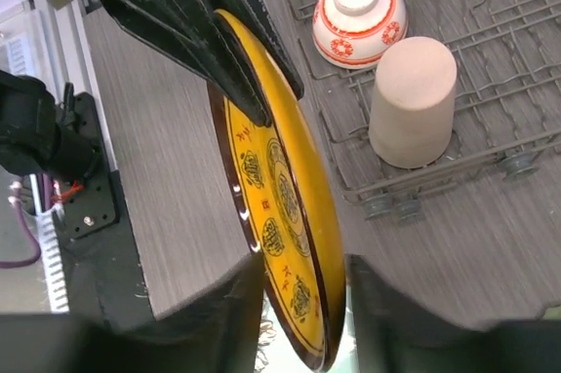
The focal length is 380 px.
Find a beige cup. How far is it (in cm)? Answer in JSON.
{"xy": [416, 100], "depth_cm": 28.6}
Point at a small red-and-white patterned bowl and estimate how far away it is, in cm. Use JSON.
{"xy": [359, 21], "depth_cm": 40.6}
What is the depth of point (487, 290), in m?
0.37
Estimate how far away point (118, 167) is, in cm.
49.0
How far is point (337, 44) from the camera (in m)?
0.42
